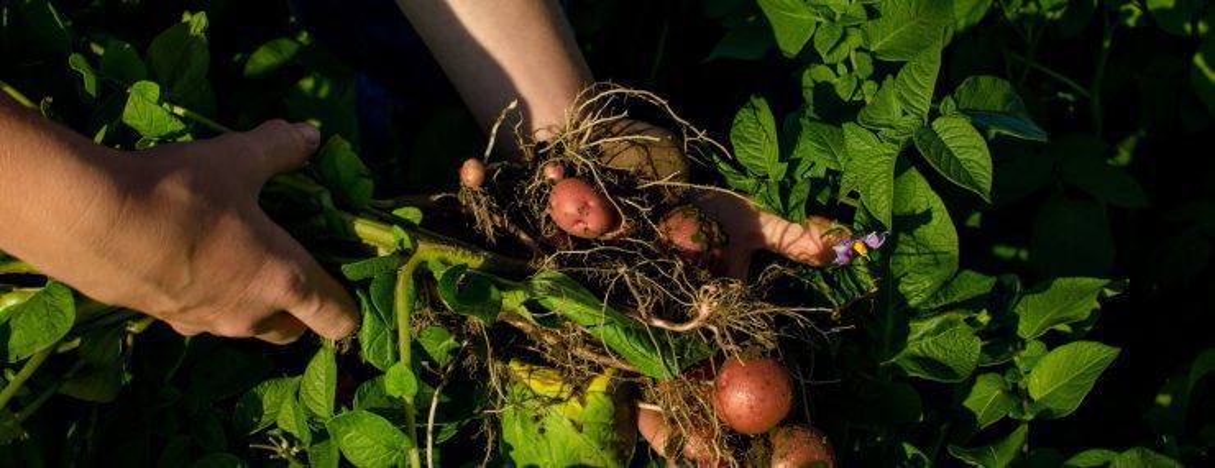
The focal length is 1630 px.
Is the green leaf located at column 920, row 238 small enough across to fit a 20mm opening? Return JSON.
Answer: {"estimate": false}
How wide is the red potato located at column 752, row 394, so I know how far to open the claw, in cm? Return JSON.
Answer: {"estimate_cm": 4.6}
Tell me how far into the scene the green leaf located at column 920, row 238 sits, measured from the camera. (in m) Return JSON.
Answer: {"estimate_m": 0.957}
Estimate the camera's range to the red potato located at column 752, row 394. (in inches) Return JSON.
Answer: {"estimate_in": 37.3}
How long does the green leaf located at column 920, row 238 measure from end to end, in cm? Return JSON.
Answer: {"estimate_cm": 7.8}
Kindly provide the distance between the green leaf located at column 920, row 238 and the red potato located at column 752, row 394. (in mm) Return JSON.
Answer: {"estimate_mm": 135}
